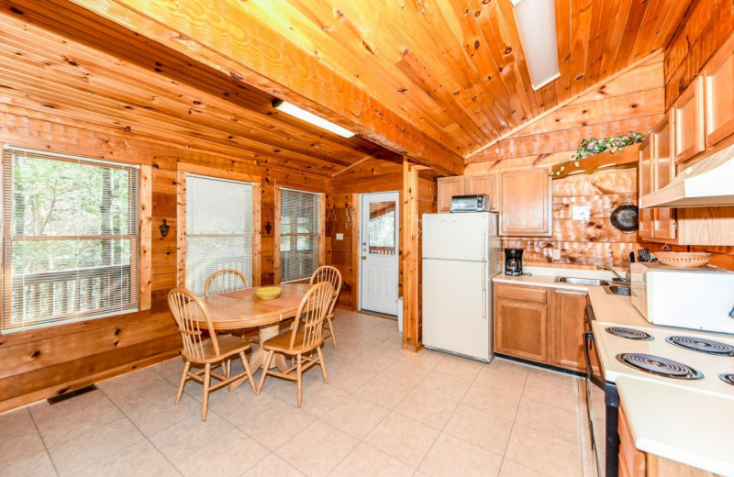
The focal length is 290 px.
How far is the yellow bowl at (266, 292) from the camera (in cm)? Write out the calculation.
Endpoints: (253, 293), (282, 291)
Real size ≈ 27.6 cm
Size in pixels = √((282 − 253)² + (293 − 291)²) = 29 px
Depth = focal length × real size / size in pixels = 290 × 27.6 / 29 = 276.0 cm
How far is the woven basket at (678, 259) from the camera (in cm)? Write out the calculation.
Endpoints: (653, 255), (711, 256)
Real size ≈ 34.7 cm
Size in pixels = √((711 − 653)² + (256 − 255)²) = 58 px
Depth = focal length × real size / size in pixels = 290 × 34.7 / 58 = 173.5 cm
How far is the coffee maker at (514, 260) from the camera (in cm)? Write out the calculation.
Endpoints: (513, 248), (513, 276)
Real size ≈ 31.9 cm
Size in pixels = 276 − 248 = 28 px
Depth = focal length × real size / size in pixels = 290 × 31.9 / 28 = 330.4 cm
